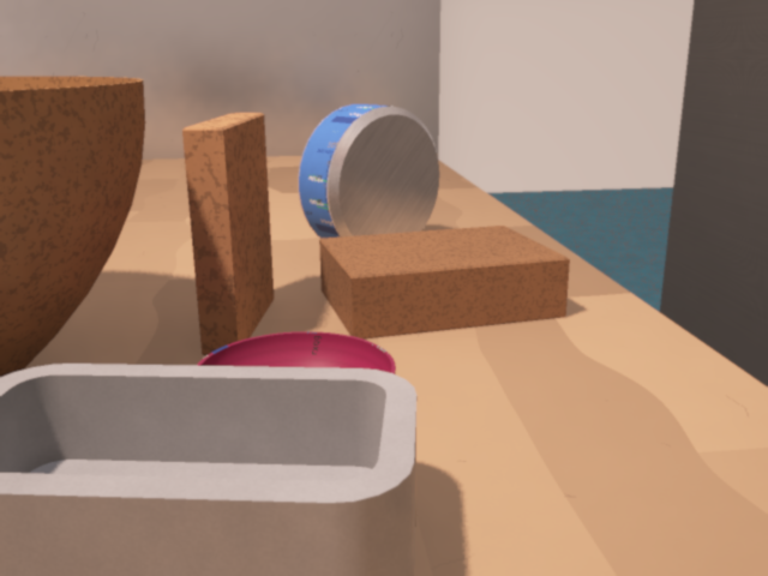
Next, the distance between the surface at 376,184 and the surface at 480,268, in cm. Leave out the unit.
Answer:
11.7
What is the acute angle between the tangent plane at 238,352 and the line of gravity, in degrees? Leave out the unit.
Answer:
15
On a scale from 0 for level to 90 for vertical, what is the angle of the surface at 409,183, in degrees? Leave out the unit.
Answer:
90
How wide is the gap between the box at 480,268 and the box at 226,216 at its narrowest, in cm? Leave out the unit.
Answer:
2.4
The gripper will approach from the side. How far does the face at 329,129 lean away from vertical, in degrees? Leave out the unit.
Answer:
48
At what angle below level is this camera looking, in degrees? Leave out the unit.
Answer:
18
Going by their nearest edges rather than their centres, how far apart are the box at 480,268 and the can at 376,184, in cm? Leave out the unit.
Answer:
3.6
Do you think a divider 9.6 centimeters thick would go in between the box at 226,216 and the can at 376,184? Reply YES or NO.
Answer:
NO.
